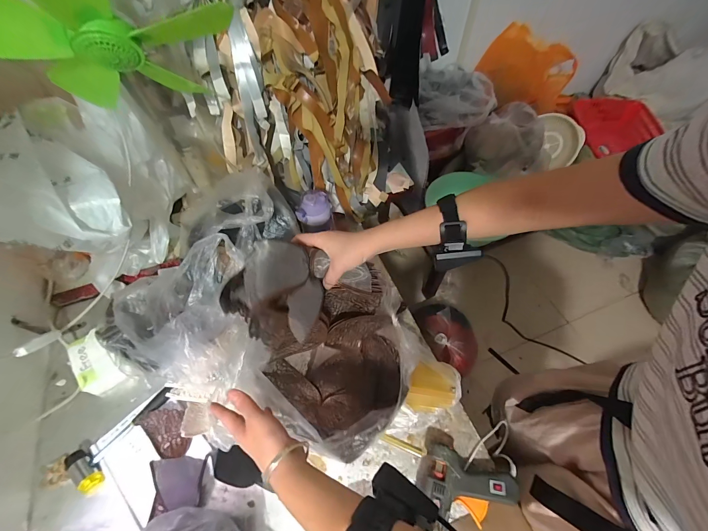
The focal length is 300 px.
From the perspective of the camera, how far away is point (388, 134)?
0.987 meters

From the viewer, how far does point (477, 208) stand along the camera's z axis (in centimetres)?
40.5

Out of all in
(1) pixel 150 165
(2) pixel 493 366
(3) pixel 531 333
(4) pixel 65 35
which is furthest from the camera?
(3) pixel 531 333

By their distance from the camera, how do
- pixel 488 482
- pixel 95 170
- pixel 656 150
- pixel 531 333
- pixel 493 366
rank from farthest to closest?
pixel 531 333, pixel 493 366, pixel 95 170, pixel 488 482, pixel 656 150

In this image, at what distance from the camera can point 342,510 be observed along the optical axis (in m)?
0.285

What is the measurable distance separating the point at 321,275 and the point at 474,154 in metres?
0.863

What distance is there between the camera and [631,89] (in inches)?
53.38

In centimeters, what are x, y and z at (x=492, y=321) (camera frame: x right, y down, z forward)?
(65.8, 26.7, 144.4)

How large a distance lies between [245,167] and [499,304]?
1270 millimetres

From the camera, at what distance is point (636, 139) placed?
1.318m

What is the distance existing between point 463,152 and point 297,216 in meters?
0.752

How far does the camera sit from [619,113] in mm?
1307

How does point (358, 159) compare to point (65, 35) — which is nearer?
point (65, 35)

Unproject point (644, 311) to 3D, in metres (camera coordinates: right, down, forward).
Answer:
(1.380, 0.217, 1.449)

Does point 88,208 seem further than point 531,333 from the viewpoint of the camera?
No

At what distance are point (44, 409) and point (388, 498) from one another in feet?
2.417

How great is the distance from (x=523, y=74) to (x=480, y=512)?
162.6cm

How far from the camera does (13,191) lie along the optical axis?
51.2 centimetres

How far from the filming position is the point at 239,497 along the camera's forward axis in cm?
55.0

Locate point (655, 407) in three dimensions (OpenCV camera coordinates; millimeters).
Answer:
(283, 133, 286)

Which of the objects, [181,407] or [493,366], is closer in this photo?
[181,407]

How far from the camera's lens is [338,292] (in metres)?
0.521

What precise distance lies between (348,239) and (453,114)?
876 millimetres
